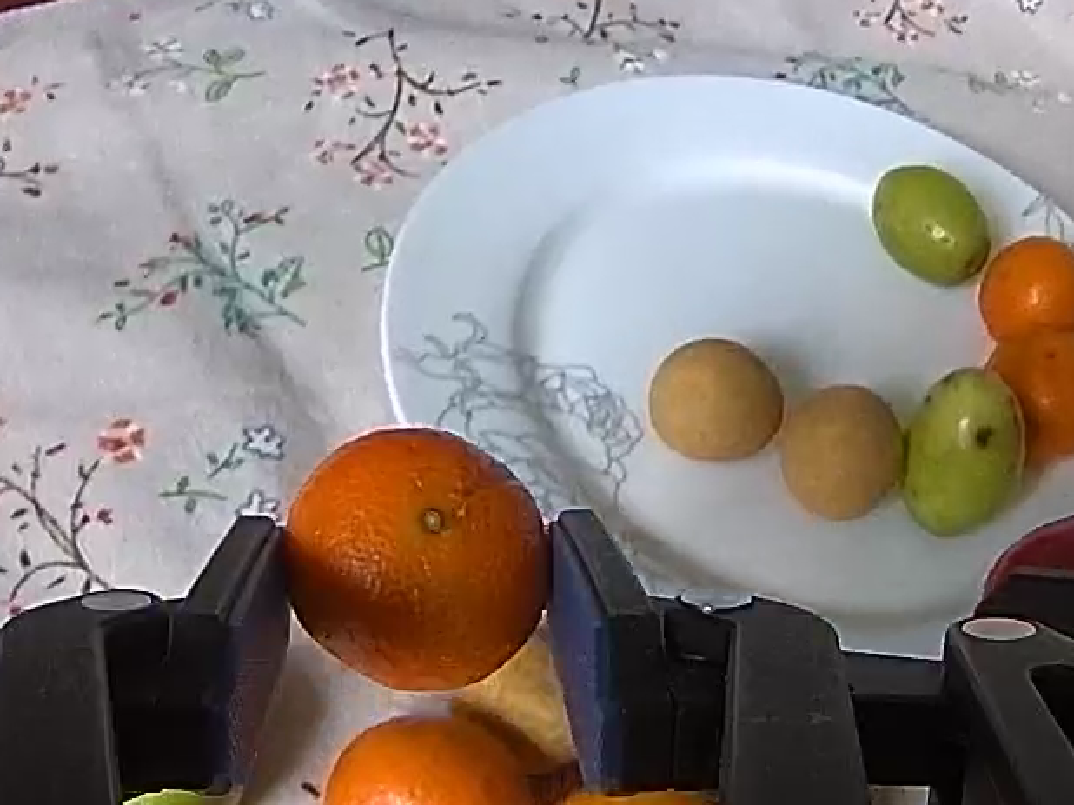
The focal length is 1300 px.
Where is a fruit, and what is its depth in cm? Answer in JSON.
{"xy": [419, 557], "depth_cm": 14.2}
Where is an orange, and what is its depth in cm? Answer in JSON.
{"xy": [1055, 378], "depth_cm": 27.6}
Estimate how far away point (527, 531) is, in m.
0.148
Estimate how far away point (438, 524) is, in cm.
14.4
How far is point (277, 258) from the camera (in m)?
0.323
